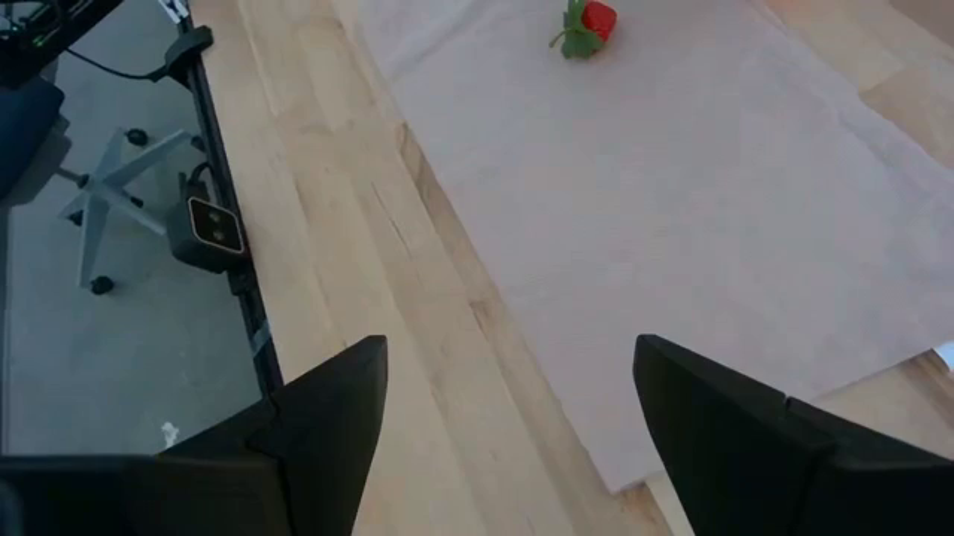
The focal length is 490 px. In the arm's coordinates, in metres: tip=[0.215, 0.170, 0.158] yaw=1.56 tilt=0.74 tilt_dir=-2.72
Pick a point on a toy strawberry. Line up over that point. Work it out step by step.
Toy strawberry: at (586, 24)
Where the gripper would land: (608, 392)
Offset right in the picture ≈ 0.008 m (measured in the arm's xy plane; from this camera angle, the point appears left of the landing spot)
Offset up in the picture ≈ 0.231 m
Picture right, in the arm's axes = (cos(yaw), sin(yaw)) = (cos(1.56), sin(1.56)) = (0.011, 1.000)
Picture up, in the arm's axes = (-sin(yaw), cos(yaw)) = (-1.000, 0.011)
Move = offset right × picture right + offset up × picture up = 0.008 × (0.011, 1.000) + 0.231 × (-1.000, 0.011) = (-0.231, 0.011) m
New position = tip + move = (0.215, 0.170) + (-0.231, 0.011) = (-0.016, 0.181) m
Distance to move = √((-0.231)² + 0.011²) = 0.231 m
Lined up already (within 0.02 m)? 0.231 ≥ 0.02, so no
